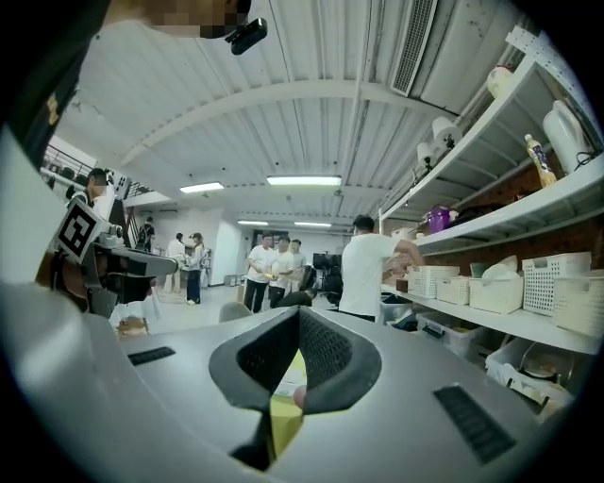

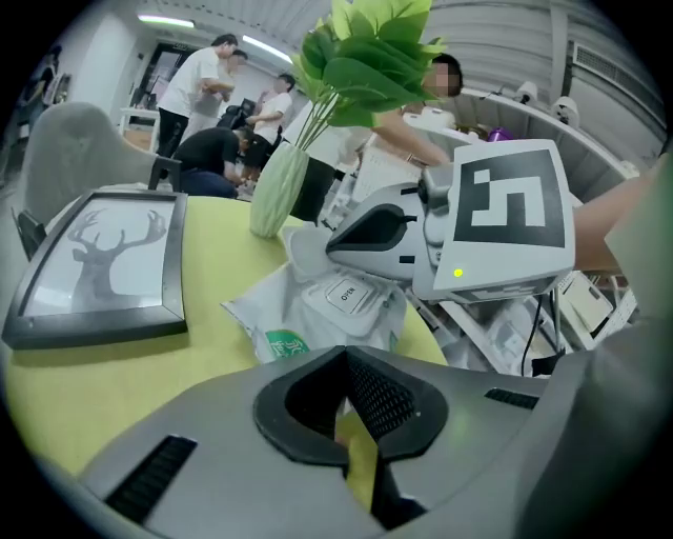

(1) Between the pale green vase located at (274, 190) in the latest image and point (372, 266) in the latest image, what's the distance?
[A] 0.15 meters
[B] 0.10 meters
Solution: [A]
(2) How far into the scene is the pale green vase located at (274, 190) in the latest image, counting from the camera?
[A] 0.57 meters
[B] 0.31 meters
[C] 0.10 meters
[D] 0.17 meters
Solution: [D]
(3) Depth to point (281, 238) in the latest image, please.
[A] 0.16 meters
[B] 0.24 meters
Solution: [B]
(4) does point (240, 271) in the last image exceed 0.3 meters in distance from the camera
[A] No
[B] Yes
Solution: [A]
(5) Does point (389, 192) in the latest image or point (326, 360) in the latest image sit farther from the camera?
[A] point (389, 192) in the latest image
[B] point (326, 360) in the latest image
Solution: [A]
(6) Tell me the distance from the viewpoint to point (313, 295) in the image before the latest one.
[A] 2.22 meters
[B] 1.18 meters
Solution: [A]
